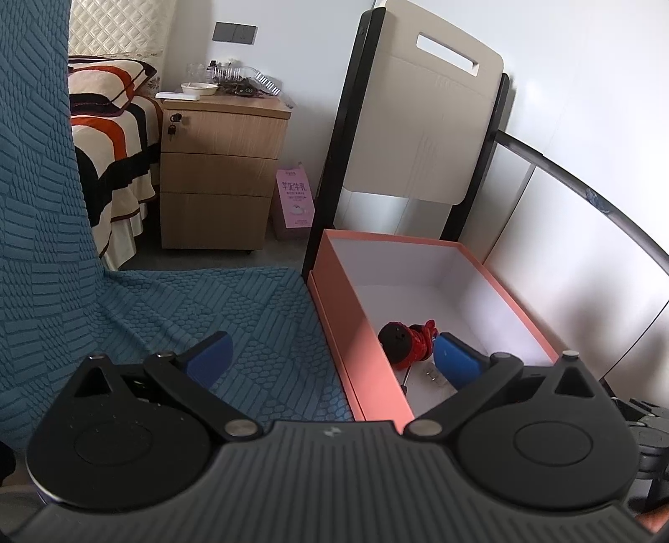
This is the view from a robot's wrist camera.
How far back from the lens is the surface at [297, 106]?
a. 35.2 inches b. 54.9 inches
b
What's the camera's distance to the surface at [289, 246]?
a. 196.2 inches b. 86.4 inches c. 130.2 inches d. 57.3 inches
d
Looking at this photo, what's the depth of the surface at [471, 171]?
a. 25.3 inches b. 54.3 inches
a
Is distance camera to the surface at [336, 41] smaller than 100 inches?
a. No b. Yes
b
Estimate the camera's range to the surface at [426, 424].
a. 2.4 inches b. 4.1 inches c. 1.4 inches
a
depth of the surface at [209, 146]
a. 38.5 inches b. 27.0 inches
a
